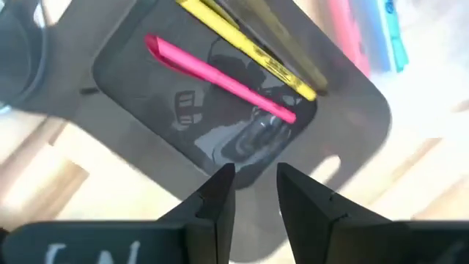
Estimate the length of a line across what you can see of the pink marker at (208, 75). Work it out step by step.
Real size ≈ 14.4 cm
Endpoints: (145, 41), (293, 123)
Apparent size = √((293 − 145)² + (123 − 41)²) = 169 px
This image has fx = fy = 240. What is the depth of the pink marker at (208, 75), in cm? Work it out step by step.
Distance from the camera = focal length × real size / apparent size = 240 × 14.4 / 169 = 20.4 cm
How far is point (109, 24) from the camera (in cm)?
18.7
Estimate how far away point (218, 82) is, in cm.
19.3
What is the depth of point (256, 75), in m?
0.205
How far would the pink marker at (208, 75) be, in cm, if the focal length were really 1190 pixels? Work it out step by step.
Distance from the camera = focal length × real size / apparent size = 1190 × 14.4 / 169 = 101.4 cm
